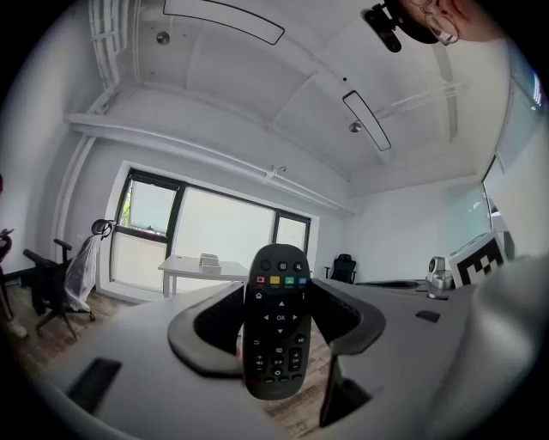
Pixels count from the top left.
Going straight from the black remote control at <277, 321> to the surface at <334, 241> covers 3.1m.
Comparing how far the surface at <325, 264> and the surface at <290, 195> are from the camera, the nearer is the surface at <290, 195>.
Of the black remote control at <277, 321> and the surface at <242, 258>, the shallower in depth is the black remote control at <277, 321>.
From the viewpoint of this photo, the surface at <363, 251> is 2.5m away.
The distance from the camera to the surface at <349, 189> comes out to 3.2m.
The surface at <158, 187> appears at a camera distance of 1.5m.
